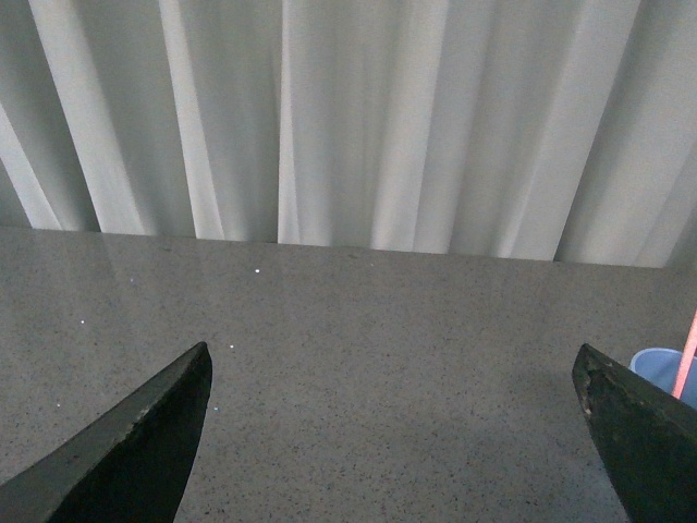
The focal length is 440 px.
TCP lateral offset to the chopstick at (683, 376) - 22.7 cm right
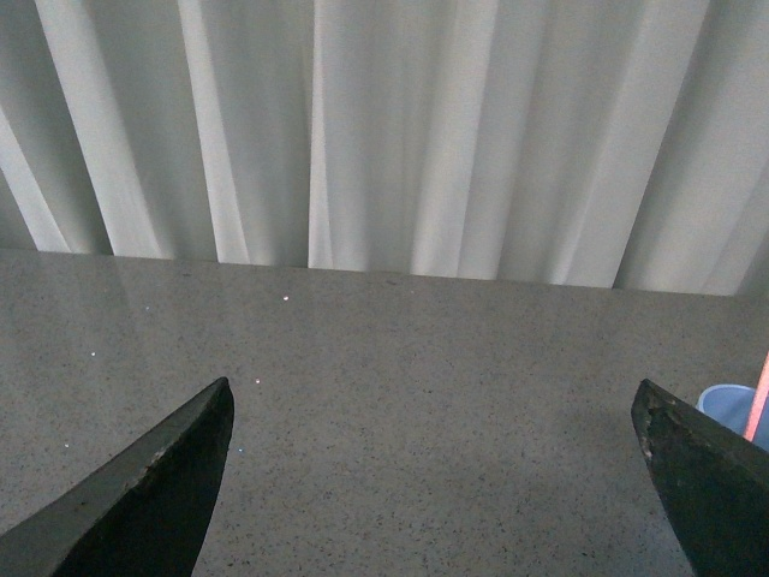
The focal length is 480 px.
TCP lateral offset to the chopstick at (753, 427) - 23.8 cm right
